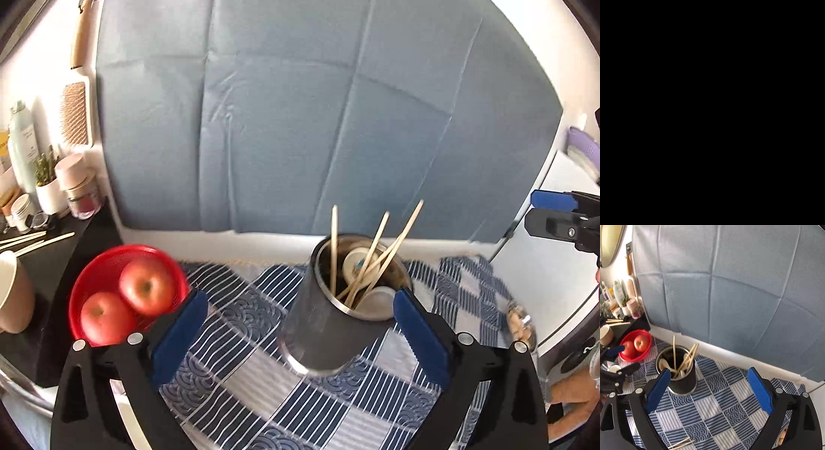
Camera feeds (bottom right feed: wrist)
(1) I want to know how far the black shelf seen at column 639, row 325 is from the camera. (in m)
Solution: 0.496 m.
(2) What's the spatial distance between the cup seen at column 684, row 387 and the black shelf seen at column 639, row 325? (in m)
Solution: 0.453 m.
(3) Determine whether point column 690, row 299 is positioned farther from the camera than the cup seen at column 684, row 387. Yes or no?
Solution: Yes.
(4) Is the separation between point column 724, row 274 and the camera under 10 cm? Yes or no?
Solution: No.
